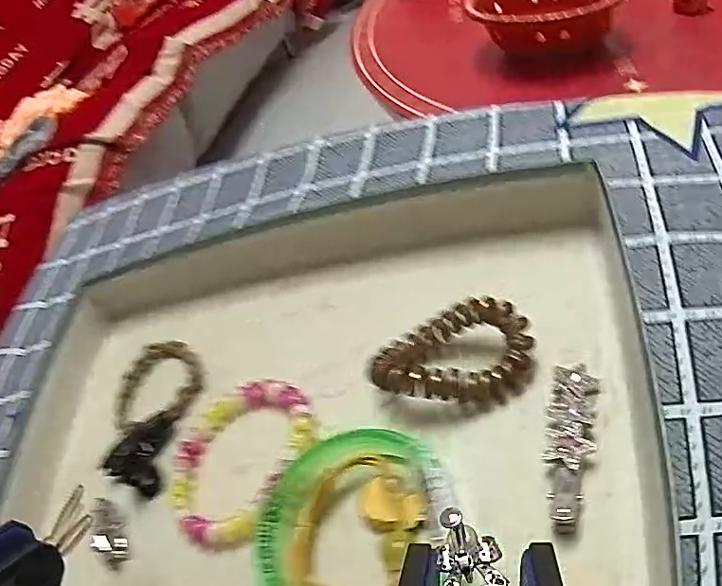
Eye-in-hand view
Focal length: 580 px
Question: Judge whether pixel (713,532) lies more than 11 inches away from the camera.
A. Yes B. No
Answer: B. No

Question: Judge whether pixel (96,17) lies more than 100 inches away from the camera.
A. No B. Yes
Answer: A. No

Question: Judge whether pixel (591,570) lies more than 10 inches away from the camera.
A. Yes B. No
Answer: B. No

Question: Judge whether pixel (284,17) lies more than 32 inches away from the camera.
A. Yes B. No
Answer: A. Yes

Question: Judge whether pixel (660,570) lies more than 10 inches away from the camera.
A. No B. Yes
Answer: A. No

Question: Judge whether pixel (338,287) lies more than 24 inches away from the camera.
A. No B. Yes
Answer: A. No

